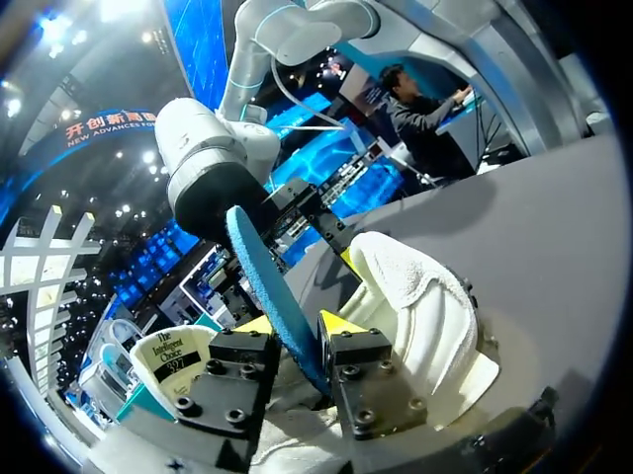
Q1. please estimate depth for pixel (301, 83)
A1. 4941 millimetres.

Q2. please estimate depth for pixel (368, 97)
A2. 4119 millimetres.

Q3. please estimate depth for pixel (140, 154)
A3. 3410 millimetres.

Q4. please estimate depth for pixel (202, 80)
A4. 2992 millimetres.

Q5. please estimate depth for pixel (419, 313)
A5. 83 millimetres.

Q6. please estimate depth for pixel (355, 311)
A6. 132 millimetres.

